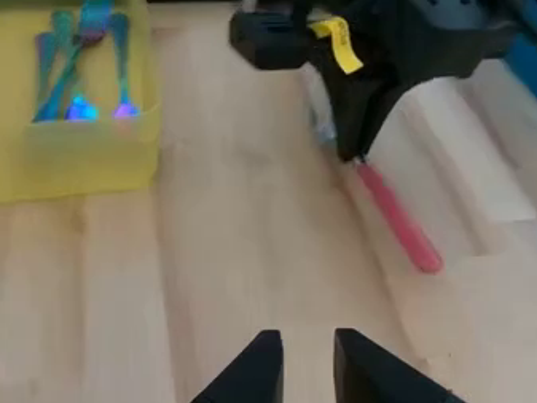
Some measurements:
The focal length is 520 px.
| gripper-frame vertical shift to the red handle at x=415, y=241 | down: 0.056 m |
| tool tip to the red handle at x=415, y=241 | 0.258 m |
